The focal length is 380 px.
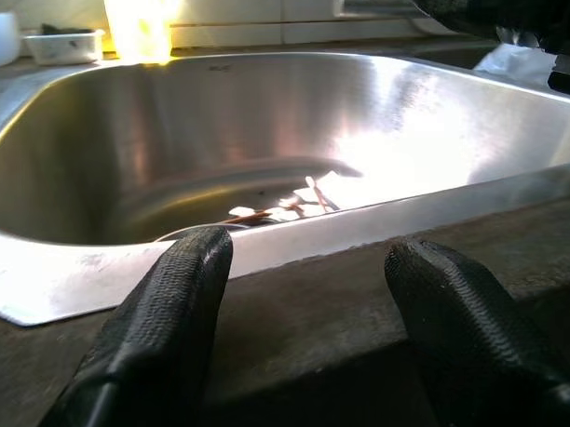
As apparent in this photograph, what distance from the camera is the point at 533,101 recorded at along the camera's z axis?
359mm

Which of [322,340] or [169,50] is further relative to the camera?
[169,50]

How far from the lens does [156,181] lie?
0.549 meters

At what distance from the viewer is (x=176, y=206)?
55.4 cm

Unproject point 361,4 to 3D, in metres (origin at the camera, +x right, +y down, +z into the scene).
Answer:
(0.106, -0.290, 0.523)

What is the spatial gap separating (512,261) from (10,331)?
0.150 metres

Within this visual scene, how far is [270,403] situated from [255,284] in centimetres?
3.7

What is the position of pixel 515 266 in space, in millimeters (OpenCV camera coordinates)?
(75, 17, 124)

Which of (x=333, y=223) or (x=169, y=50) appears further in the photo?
(x=169, y=50)

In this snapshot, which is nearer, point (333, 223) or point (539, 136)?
point (333, 223)

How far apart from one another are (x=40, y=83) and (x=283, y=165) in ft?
1.153

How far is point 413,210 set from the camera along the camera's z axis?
0.153m

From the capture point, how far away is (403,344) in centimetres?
9.5

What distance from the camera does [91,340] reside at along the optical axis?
0.314 ft

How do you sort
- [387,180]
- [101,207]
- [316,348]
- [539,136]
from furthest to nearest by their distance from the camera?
[387,180]
[101,207]
[539,136]
[316,348]

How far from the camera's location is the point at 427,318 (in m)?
0.082

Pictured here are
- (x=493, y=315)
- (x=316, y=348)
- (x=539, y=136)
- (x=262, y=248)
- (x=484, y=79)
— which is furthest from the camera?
(x=484, y=79)

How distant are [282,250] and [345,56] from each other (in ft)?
1.652

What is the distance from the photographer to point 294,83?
1.913ft

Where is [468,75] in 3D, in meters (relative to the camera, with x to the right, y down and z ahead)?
(0.205, -0.154, 0.424)

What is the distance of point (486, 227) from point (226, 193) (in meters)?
0.485

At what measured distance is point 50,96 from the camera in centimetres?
38.3
